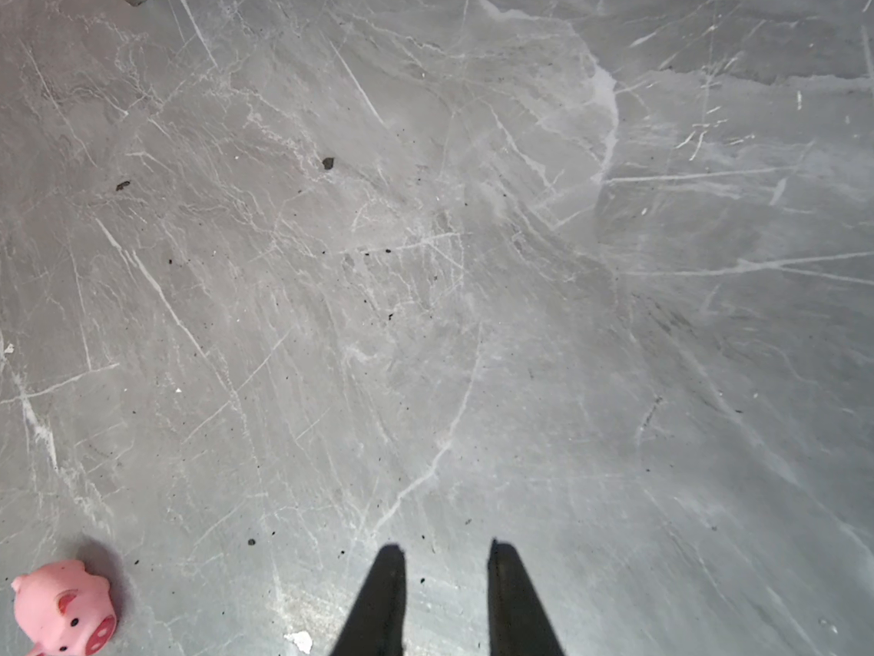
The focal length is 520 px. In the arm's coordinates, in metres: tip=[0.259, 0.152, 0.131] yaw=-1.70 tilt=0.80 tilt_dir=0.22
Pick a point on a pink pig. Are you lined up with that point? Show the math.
Pink pig: at (64, 607)
Going straight down, the gripper lands at: (538, 493)
Offset right in the image ≈ -0.210 m
Offset up in the image ≈ -0.050 m
Image right, in the arm's axes = (cos(yaw), sin(yaw)) = (cos(-1.70), sin(-1.70)) = (-0.129, -0.992)
Image up, in the arm's axes = (-sin(yaw), cos(yaw)) = (0.992, -0.129)
Move = offset right × image right + offset up × image up = -0.210 × (-0.129, -0.992) + (-0.050) × (0.992, -0.129) = (-0.023, 0.215) m
Goal = tip + move = (0.259, 0.152) + (-0.023, 0.215) = (0.236, 0.367) m
Length of the move = √((-0.023)² + 0.215²) = 0.216 m
Lined up (within 0.02 m)? 0.216 ≥ 0.02, so no
